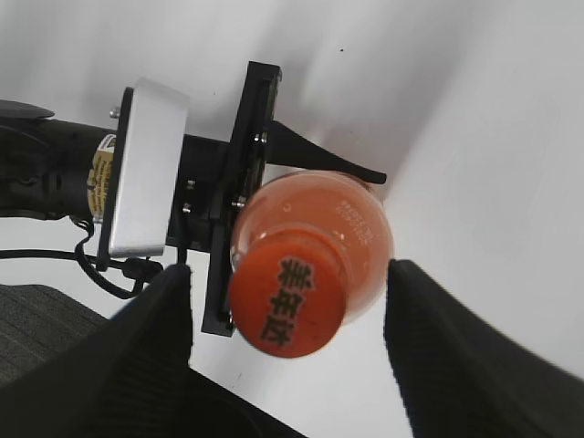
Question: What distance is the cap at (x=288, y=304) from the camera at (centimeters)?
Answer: 10.8

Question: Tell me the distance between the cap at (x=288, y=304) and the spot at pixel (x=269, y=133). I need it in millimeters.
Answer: 152

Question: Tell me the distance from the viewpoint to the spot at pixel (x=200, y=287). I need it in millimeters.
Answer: 370

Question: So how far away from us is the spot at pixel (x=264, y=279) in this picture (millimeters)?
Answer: 109

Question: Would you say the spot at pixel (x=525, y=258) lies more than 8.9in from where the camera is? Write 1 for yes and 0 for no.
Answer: 1

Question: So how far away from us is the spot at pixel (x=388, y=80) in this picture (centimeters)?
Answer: 33.1

